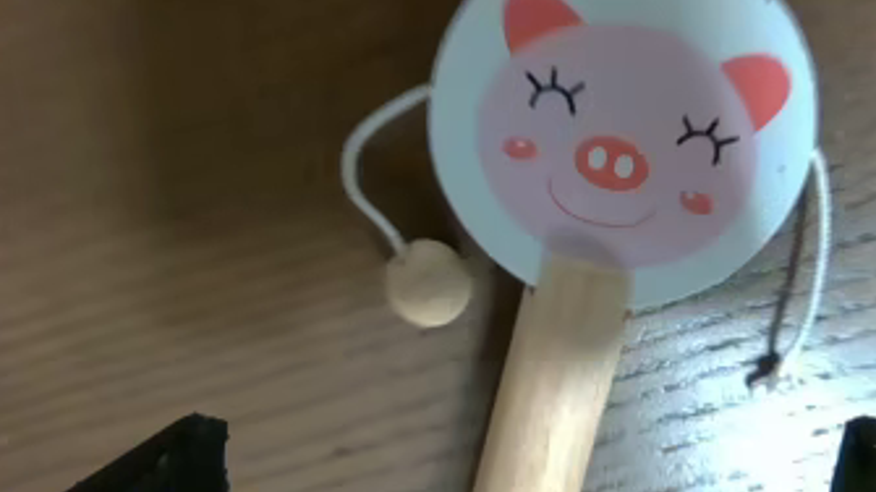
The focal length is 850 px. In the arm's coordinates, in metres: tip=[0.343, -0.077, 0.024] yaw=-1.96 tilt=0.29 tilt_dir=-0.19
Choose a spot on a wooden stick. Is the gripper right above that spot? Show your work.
Wooden stick: at (571, 320)
Going straight down, the gripper lands at: (521, 381)
Offset right in the picture ~ 0.007 m
Offset up in the picture ~ 0.009 m
Picture right, in the arm's axes = (cos(yaw), sin(yaw)) = (cos(-1.96), sin(-1.96)) = (-0.379, -0.925)
Picture up, in the arm's axes = (-sin(yaw), cos(yaw)) = (0.925, -0.379)
Move = offset right * picture right + offset up * picture up = 0.007 * (-0.379, -0.925) + 0.009 * (0.925, -0.379) = (0.006, -0.010) m
New position = tip + move = (0.343, -0.077) + (0.006, -0.010) = (0.349, -0.087) m
Distance to move = sqrt(0.006**2 + (-0.010)**2) = 0.012 m
Lined up (within 0.02 m)? 0.012 < 0.02, so yes
